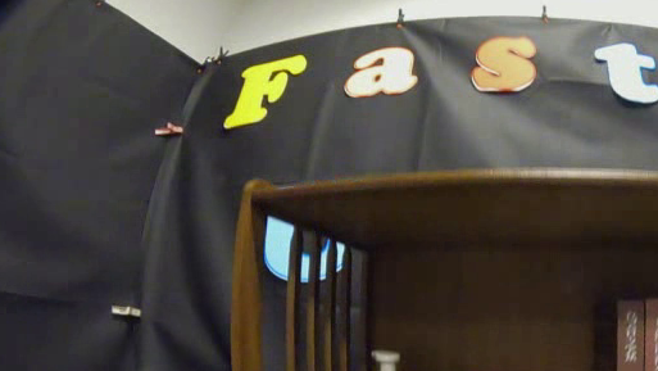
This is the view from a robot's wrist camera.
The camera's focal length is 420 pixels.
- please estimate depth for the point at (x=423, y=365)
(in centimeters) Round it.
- Roughly 62 cm.
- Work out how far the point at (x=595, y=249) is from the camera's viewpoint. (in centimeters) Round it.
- 56 cm, roughly.
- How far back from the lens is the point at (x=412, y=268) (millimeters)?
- It's about 694 mm away.
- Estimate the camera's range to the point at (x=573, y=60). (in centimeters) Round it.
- The depth is 119 cm.
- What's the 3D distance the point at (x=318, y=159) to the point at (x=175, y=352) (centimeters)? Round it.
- Roughly 81 cm in a straight line.
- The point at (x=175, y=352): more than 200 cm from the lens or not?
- no
